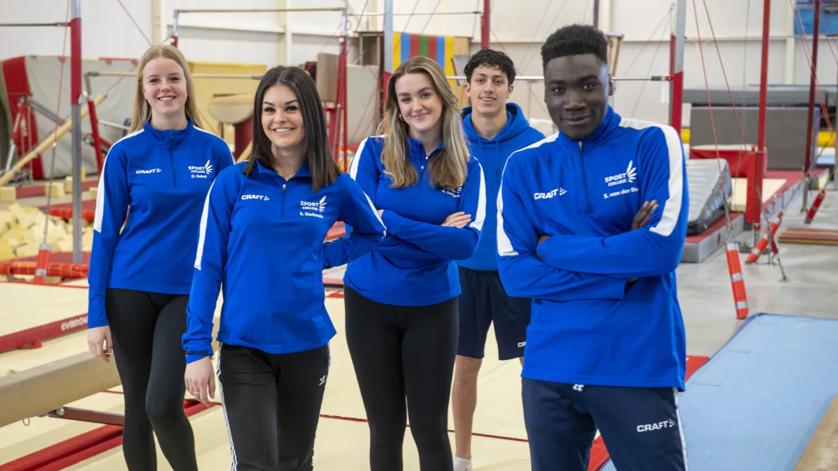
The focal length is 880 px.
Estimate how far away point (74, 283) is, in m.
6.219
